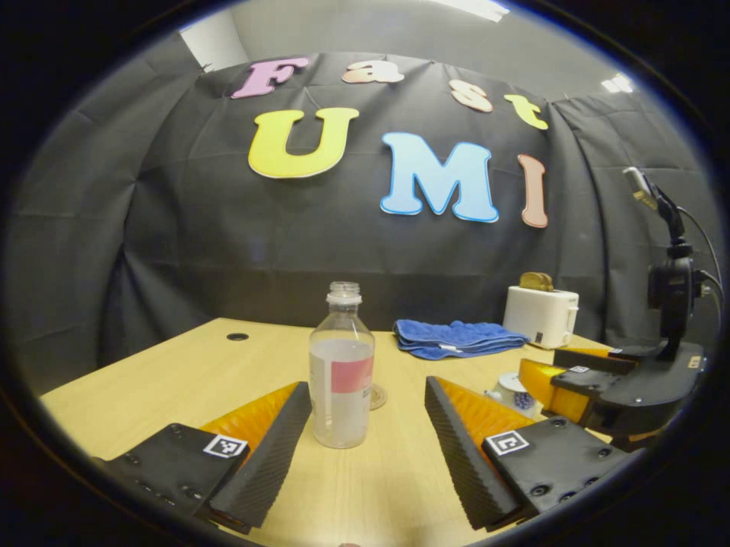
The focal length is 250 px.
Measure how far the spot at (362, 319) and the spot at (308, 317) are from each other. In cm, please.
Approx. 16.5 cm
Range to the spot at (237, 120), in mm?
Approx. 687 mm
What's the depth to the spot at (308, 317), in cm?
Approx. 71.5 cm
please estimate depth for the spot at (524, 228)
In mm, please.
Approx. 743 mm
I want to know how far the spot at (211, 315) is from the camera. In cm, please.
Approx. 69.8 cm
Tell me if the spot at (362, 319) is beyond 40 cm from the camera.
Yes
